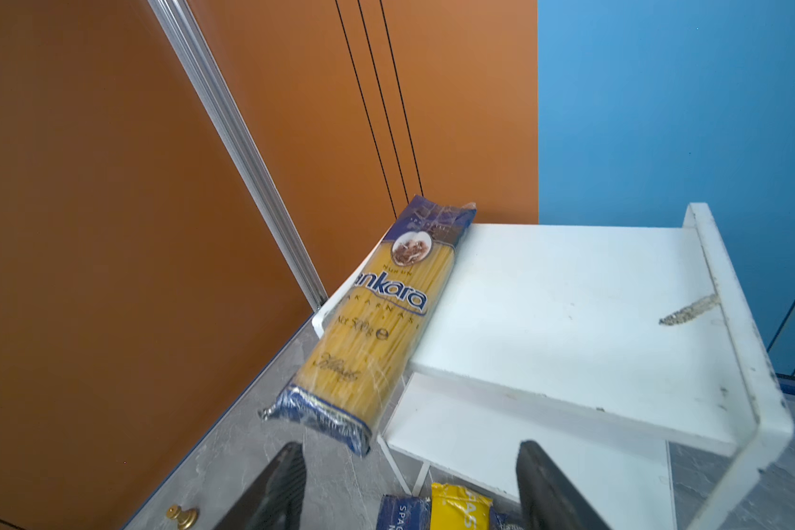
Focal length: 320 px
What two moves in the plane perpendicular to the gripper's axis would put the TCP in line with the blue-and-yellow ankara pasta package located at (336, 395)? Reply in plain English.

The in-plane displacement from the gripper axis to the blue-and-yellow ankara pasta package located at (336, 395) amounts to 5.3 cm left and 6.6 cm down.

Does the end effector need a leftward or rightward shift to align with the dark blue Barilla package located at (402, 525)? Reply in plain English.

The answer is left.

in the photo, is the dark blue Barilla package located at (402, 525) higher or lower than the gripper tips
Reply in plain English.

The dark blue Barilla package located at (402, 525) is lower in the photo.

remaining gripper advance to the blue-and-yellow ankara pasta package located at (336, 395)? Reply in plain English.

About 8.8 cm, forward only.

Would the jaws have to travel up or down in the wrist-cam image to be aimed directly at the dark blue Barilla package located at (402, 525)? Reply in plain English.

Go down to aim at the dark blue Barilla package located at (402, 525).

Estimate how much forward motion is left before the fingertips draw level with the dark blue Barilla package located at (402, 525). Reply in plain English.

18.4 cm or so.

